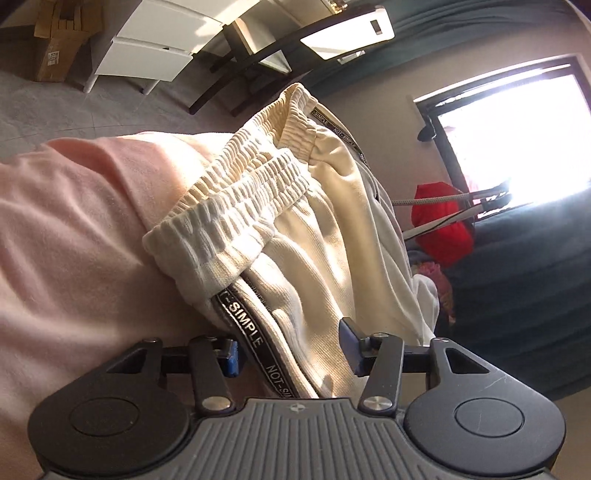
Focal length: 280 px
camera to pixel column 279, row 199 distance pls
Approximately 20 cm.
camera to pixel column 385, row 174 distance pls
Approximately 152 cm.
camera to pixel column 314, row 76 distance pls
Approximately 140 cm.
